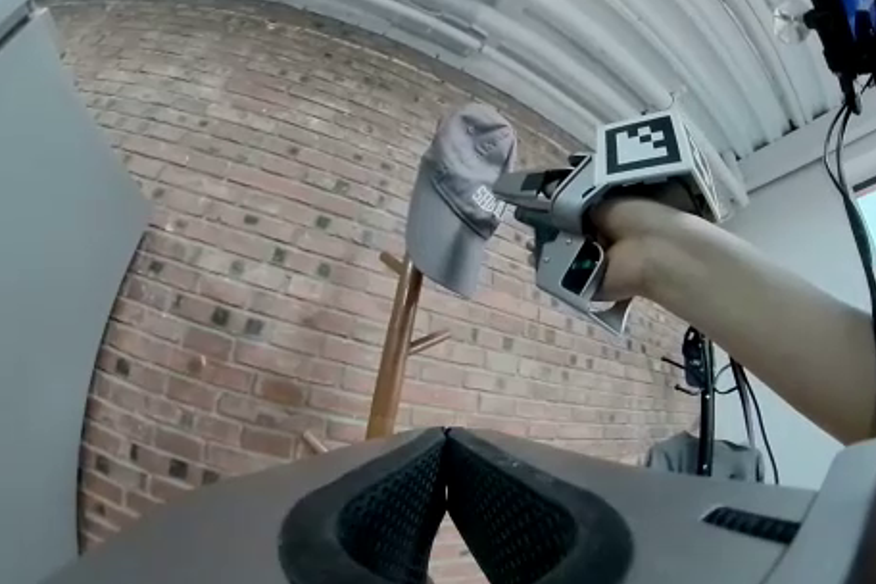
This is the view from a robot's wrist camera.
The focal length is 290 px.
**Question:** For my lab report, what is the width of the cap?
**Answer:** 105 millimeters

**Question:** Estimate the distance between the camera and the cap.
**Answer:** 310 millimeters

